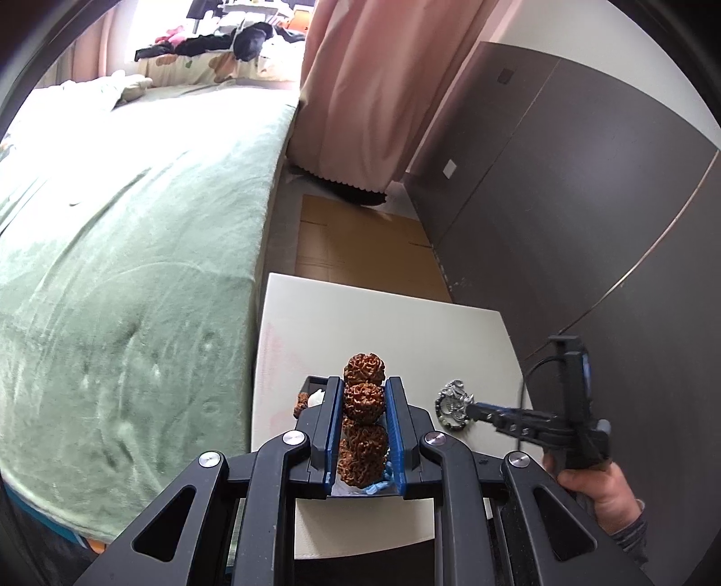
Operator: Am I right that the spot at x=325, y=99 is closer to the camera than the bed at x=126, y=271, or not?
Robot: No
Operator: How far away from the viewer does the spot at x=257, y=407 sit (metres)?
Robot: 0.27 metres
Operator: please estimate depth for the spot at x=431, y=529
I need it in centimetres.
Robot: 24 centimetres
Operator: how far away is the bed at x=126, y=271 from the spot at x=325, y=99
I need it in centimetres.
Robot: 122 centimetres
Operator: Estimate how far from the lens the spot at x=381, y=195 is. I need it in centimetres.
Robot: 131 centimetres
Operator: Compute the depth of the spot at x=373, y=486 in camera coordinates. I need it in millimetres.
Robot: 230 millimetres
